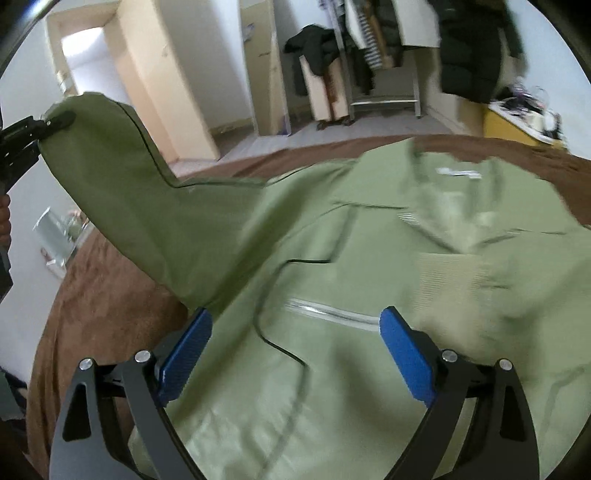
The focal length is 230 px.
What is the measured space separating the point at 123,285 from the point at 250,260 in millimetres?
236

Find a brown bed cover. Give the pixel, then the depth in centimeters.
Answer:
(103,295), 28.2 centimeters

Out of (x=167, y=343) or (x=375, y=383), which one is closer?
(x=167, y=343)

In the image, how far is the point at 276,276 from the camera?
21.6 centimetres

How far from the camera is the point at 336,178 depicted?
0.291 metres

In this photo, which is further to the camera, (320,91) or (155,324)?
(320,91)

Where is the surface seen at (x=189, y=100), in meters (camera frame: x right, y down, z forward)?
(-0.742, -1.025, 1.245)

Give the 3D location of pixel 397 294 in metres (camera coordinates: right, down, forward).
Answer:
(0.092, 0.044, 0.183)

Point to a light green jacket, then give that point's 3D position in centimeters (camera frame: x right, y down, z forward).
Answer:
[351, 259], at (5.6, 1.4, 21.5)

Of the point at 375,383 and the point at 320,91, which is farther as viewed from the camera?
the point at 320,91

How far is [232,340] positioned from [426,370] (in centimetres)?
16.3

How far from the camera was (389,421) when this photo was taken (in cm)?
11.8

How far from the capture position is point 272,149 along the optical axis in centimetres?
149.3

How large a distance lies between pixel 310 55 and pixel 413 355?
1.633 m

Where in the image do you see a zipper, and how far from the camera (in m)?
(331, 314), 0.185 m

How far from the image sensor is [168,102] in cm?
136.0

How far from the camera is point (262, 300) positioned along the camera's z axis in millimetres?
202

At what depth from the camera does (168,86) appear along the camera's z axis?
122.1 centimetres

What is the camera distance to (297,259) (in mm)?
225

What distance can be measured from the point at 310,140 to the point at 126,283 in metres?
1.448
